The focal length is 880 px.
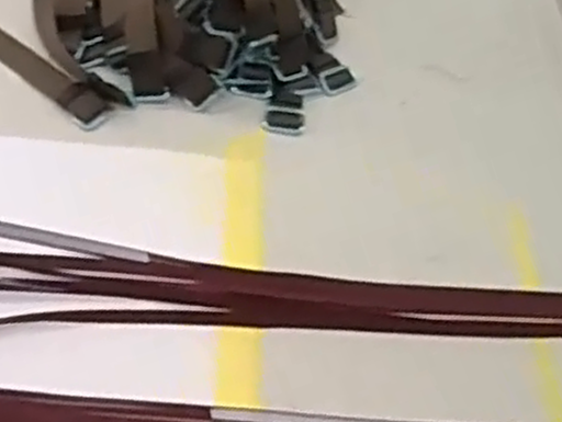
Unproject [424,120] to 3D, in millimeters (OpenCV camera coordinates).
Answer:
(202, -130, 1254)

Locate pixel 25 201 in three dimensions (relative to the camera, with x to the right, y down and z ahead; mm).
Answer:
(-279, -11, 942)

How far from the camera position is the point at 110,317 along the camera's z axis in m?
0.91

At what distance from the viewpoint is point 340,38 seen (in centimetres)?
123.9

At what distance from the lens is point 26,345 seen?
34.21 inches

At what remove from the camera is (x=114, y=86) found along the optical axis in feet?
3.48

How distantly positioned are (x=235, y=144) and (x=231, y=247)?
136mm

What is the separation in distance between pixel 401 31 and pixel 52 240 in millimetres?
580

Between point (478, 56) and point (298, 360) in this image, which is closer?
point (298, 360)

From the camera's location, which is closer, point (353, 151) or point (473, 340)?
point (473, 340)

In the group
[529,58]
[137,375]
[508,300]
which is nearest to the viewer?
[137,375]

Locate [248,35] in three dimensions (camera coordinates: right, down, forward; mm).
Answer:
(-39, -214, 1059)

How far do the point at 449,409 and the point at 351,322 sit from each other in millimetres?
134

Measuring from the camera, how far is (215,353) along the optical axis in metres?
0.89

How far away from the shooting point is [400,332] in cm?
93.8

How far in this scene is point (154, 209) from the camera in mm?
953

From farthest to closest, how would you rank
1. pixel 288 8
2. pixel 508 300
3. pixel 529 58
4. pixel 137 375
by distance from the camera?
1. pixel 529 58
2. pixel 288 8
3. pixel 508 300
4. pixel 137 375

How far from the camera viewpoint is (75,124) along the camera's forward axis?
41.00 inches

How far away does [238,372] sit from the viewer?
2.917ft

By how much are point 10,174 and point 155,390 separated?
0.957 ft

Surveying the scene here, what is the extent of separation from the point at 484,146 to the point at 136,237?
0.56 m
